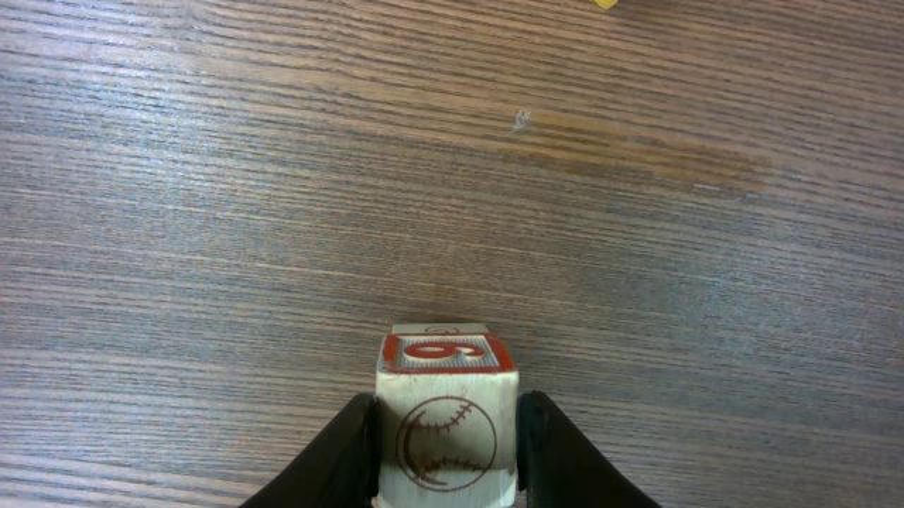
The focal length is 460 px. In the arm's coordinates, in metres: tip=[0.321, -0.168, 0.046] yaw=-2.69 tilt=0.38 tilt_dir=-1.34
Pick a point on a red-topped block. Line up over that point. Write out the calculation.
Red-topped block: pixel (445, 433)
Going straight down, the gripper lands at: (448, 417)
Error right in the picture ~ -0.001 m
Error up in the picture ~ -0.003 m
Picture right, in the arm's axes = (cos(yaw), sin(yaw)) = (cos(-2.69), sin(-2.69)) = (-0.900, -0.436)
Picture up, in the arm's axes = (-sin(yaw), cos(yaw)) = (0.436, -0.900)
Move = error right * picture right + error up * picture up = -0.001 * (-0.900, -0.436) + (-0.003) * (0.436, -0.900) = (0.000, 0.003) m
Target = tip + move = (0.321, -0.168) + (0.000, 0.003) = (0.321, -0.165) m
Distance to move = sqrt(0.000**2 + 0.003**2) = 0.003 m
Lined up to begin with (within 0.02 m)? 0.003 < 0.02, so yes
